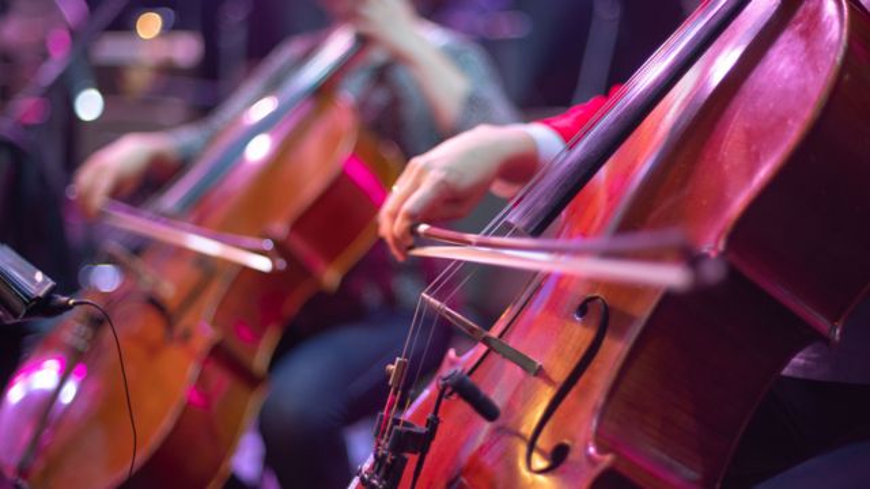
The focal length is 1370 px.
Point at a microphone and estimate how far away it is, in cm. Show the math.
Position in the image: (472, 394)
Edge pixels: (447, 374), (498, 417)
Size in the image = sqrt((498 - 447)^2 + (417 - 374)^2) = 67 px
Physical size ≈ 4.9 cm
Depth = focal length * physical size / size in the image = 1370 * 4.9 / 67 = 100.2 cm
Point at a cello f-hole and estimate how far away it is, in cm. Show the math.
Position in the image: (567, 389)
Edge pixels: (536, 473), (602, 298)
Size in the image = sqrt((602 - 536)^2 + (473 - 298)^2) = 187 px
Physical size ≈ 13.8 cm
Depth = focal length * physical size / size in the image = 1370 * 13.8 / 187 = 101.1 cm
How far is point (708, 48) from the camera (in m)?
1.080
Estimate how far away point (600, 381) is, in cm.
99.0
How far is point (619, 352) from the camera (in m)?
0.990
